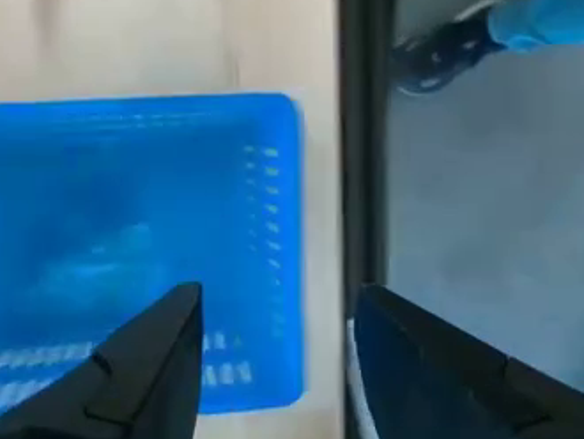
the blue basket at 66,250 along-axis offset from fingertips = 5 inches
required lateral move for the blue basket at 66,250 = Left
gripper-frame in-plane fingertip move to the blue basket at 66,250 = 3 inches to the left and 2 inches down
